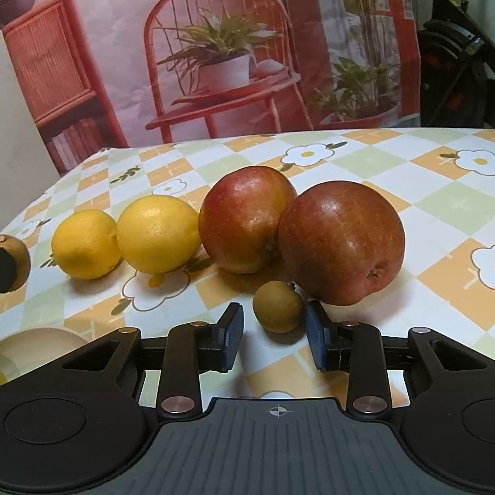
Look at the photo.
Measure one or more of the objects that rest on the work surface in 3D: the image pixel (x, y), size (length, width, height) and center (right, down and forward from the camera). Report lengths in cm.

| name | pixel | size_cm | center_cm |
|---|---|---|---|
| small olive green fruit | [277, 307] | [2.3, 2.1, 2.3] | [1.6, 3.4, 16.5] |

